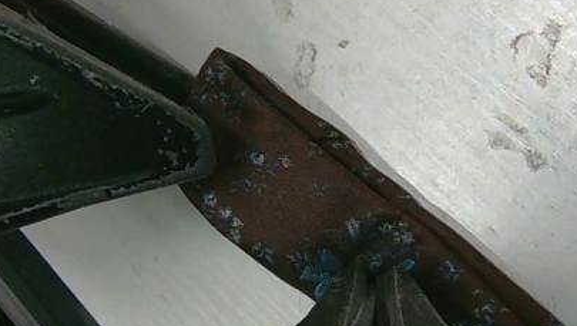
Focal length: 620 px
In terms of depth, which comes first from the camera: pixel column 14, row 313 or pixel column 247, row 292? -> Pixel column 247, row 292, by the look of it.
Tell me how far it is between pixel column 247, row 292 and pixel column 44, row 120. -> 2.8 inches or so.
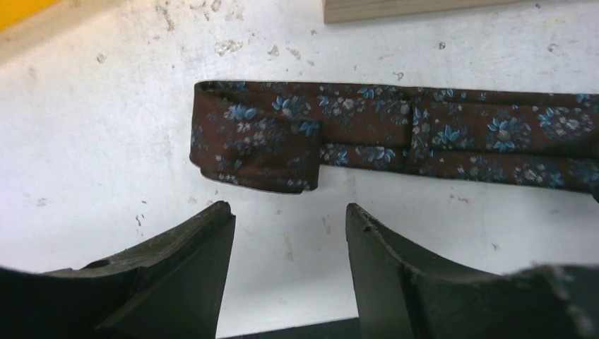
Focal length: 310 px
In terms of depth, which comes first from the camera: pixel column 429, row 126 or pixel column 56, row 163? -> Pixel column 429, row 126, by the look of it.
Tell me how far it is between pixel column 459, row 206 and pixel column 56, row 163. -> 12.6 inches or so.
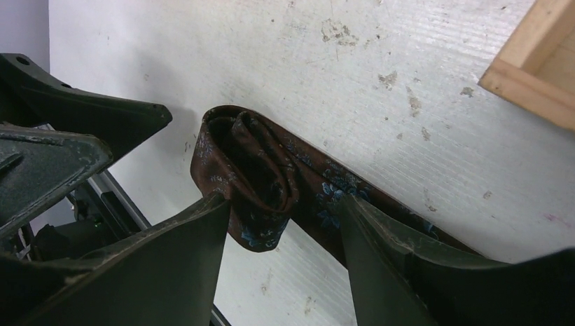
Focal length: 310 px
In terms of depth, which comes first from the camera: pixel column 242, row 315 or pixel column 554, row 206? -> Pixel column 554, row 206, by the look of it.
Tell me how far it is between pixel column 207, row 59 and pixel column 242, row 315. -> 7.5 inches or so.
